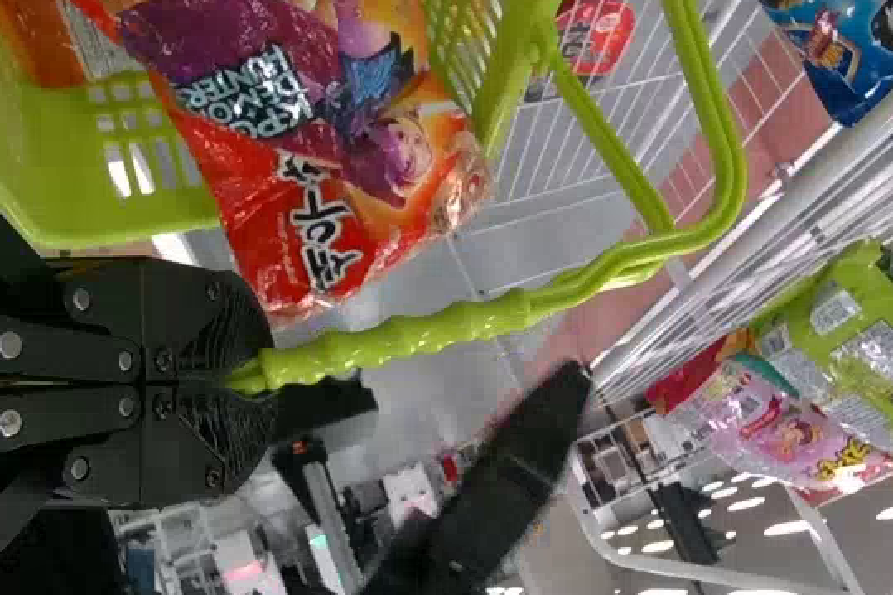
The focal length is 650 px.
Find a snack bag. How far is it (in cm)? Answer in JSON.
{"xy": [340, 159], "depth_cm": 27.2}
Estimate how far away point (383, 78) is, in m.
0.273
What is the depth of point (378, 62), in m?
0.271
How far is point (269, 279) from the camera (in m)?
0.270
